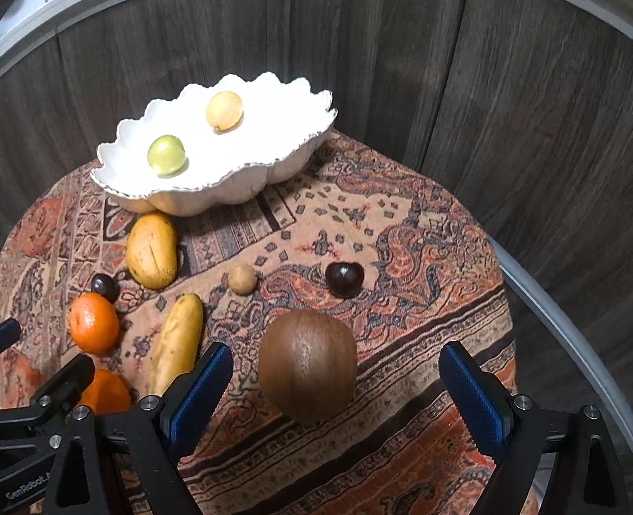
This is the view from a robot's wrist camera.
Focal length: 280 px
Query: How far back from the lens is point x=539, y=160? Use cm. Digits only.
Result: 20
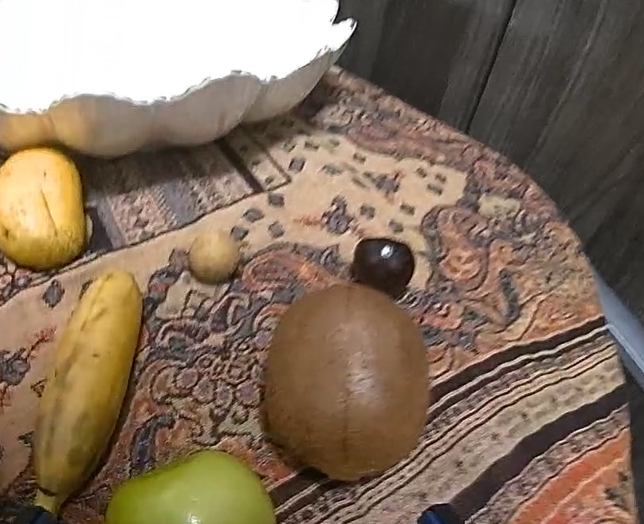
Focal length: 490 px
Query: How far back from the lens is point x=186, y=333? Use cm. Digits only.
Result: 19
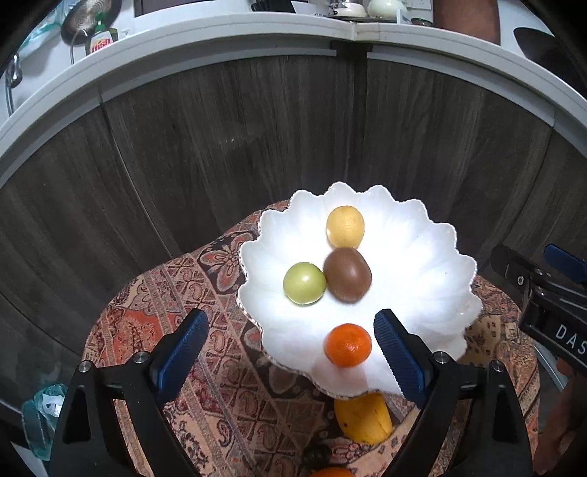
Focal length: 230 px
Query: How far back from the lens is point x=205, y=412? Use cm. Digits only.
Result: 18
